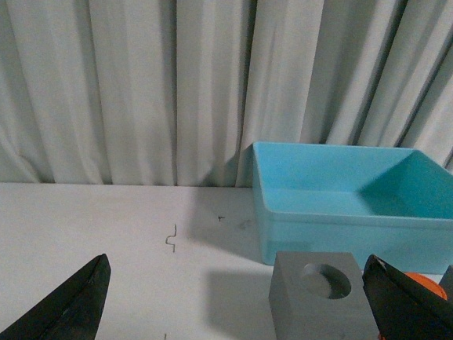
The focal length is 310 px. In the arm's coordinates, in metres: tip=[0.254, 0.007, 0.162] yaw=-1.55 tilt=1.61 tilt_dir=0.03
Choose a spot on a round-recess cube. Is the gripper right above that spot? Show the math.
Round-recess cube: pixel (320, 314)
Spot straight below the gripper: below the picture
Error right in the picture ~ 0.111 m
Error up in the picture ~ 0.129 m
Picture right, in the arm's axes = (cos(yaw), sin(yaw)) = (cos(-1.55), sin(-1.55)) = (0.021, -1.000)
Picture up, in the arm's axes = (-sin(yaw), cos(yaw)) = (1.000, 0.021)
Move = error right * picture right + error up * picture up = 0.111 * (0.021, -1.000) + 0.129 * (1.000, 0.021) = (0.131, -0.108) m
New position = tip + move = (0.254, 0.007) + (0.131, -0.108) = (0.385, -0.101) m
Distance to move = sqrt(0.131**2 + (-0.108)**2) = 0.170 m
Lined up (within 0.02 m)? 0.170 >= 0.02, so no
